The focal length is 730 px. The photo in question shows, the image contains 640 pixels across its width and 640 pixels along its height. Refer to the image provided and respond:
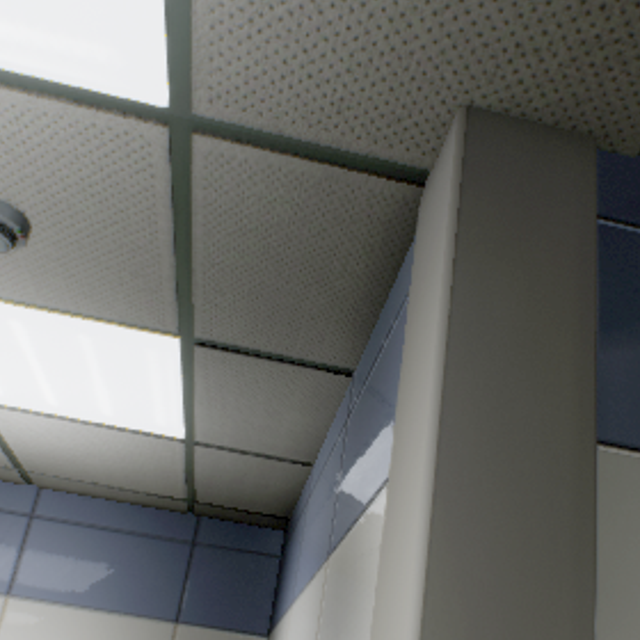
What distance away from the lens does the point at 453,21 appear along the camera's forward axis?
145cm

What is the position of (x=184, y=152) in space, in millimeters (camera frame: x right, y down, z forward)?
(-322, -378, 1855)

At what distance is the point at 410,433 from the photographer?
1.35m

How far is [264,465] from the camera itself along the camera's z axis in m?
3.57

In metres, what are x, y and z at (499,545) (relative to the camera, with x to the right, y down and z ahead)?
(0.29, 0.36, 1.12)

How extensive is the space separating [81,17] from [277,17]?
1.29 feet

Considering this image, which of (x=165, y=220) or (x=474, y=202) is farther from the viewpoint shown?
(x=165, y=220)

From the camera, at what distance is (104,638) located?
4080 millimetres

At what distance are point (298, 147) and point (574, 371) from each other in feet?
2.76

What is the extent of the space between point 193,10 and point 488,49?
0.56 meters

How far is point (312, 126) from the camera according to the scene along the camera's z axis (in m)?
1.71

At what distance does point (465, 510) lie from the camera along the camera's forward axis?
3.75 feet

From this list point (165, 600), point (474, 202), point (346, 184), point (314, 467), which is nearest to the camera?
point (474, 202)

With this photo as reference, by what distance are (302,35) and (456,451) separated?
857mm

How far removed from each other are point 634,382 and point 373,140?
77cm

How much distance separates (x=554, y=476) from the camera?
3.93 ft

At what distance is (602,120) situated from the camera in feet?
5.17

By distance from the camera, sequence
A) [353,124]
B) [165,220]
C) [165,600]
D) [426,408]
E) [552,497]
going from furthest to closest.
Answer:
[165,600] > [165,220] > [353,124] > [426,408] > [552,497]

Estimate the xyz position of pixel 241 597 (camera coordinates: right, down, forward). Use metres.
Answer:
(-0.49, 1.74, 4.32)

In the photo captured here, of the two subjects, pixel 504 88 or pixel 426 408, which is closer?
pixel 426 408

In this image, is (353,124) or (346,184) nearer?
(353,124)

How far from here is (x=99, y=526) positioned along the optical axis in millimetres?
4422

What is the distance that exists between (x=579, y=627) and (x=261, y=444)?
2.38 metres
